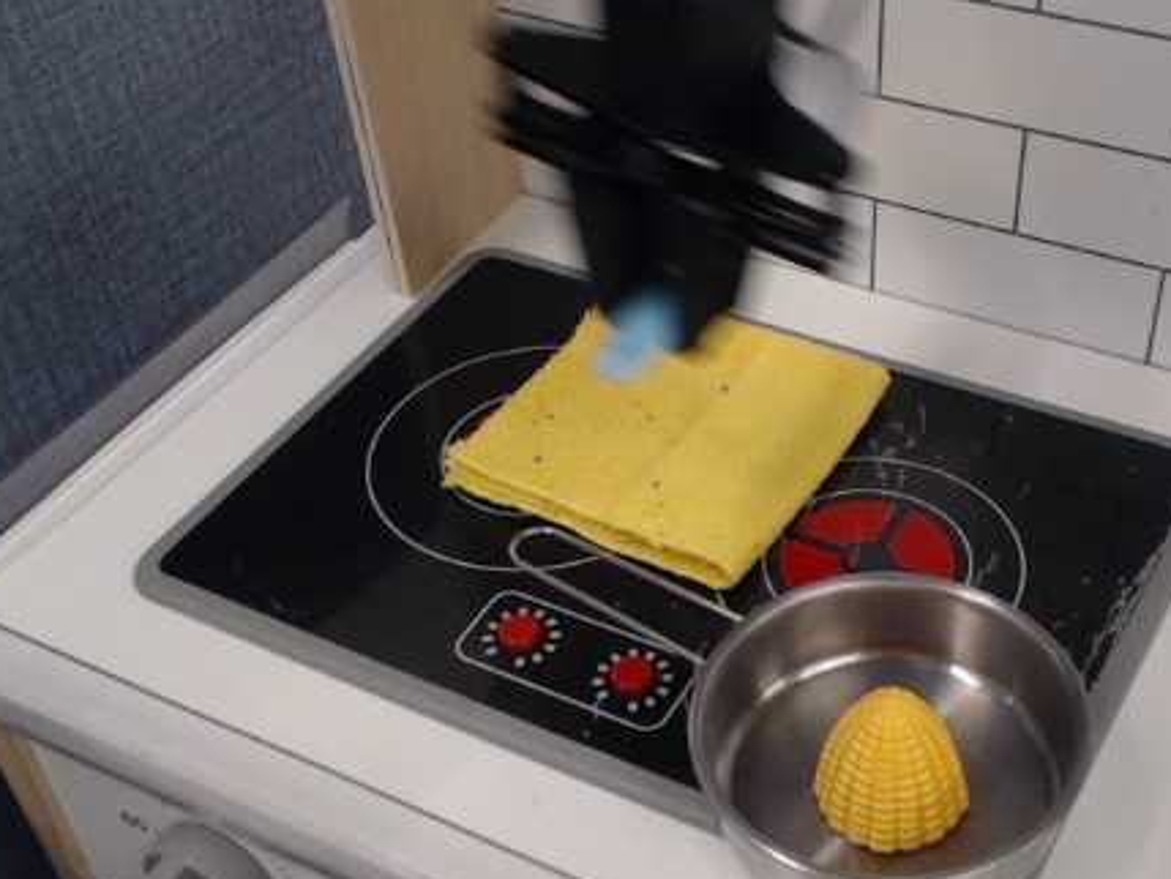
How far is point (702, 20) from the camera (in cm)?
37.2
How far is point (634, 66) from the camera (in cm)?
38.6
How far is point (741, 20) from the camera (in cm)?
39.0
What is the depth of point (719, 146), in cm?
39.2
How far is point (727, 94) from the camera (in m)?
0.40
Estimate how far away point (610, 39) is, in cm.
38.4
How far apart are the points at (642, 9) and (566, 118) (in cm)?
5.9
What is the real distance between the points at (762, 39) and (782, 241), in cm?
4.9
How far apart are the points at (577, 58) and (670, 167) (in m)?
0.04
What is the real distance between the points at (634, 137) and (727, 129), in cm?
2.2
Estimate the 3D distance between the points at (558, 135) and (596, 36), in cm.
4.1
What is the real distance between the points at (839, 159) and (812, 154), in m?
0.007
